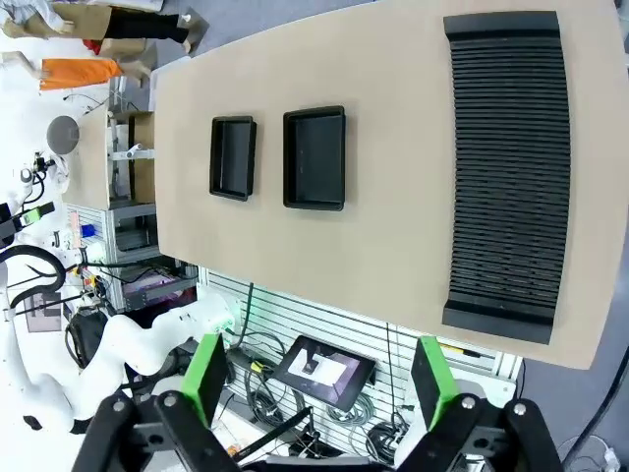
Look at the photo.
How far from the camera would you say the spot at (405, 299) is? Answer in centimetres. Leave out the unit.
61.1
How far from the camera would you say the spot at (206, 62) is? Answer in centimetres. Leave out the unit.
82.0
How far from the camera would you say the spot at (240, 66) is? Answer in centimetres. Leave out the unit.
75.0
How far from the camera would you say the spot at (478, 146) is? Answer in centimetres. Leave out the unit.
46.9
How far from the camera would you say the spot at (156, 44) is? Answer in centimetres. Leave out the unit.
248.2
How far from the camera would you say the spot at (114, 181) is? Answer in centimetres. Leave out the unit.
235.4
